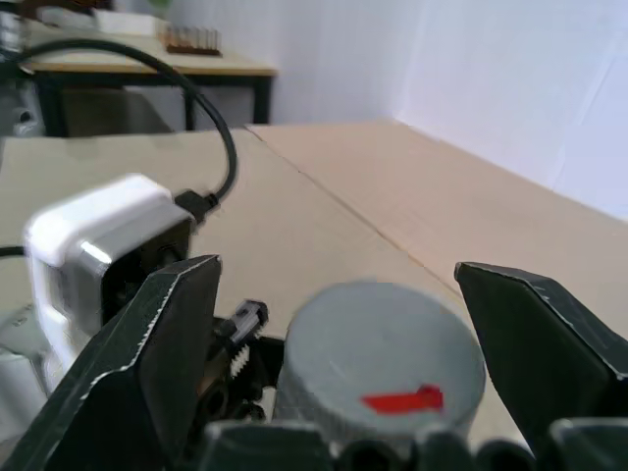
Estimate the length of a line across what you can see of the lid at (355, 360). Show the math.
Actual size ≈ 4.5 cm
Edge pixels: (284, 347), (485, 386)
Size in pixels = √((485 − 284)² + (386 − 347)²) = 205 px
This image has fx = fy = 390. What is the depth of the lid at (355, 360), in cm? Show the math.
Depth = focal length × actual size / size in pixels = 390 × 4.5 / 205 = 8.6 cm
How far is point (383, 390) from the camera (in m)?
0.086
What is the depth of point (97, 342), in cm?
6.2
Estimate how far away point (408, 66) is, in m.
0.861
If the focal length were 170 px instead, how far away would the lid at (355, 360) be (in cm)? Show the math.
Depth = focal length × actual size / size in pixels = 170 × 4.5 / 205 = 3.7 cm
